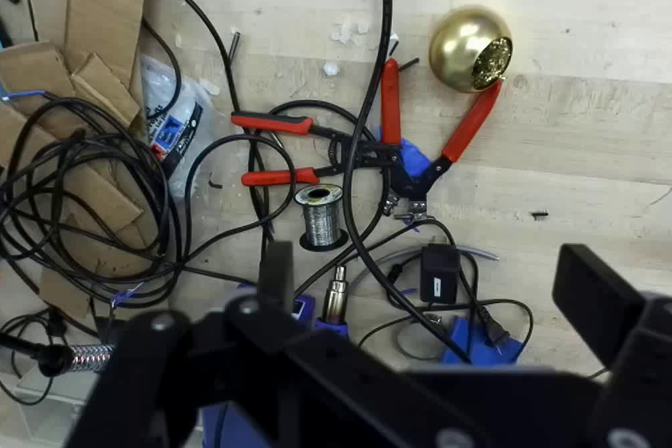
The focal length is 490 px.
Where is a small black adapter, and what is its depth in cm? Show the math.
Pixel: (440, 271)
Edge pixels: (420, 274), (460, 275)
Size in the image = √((460 − 420)² + (275 − 274)²) = 40 px
Real size ≈ 4.0 cm
Distance = focal length × real size / size in the image = 490 × 4.0 / 40 = 49.0 cm
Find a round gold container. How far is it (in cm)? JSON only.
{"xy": [461, 41], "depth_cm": 37.9}
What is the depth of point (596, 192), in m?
0.471
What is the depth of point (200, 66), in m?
0.497
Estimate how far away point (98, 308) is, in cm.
63.5
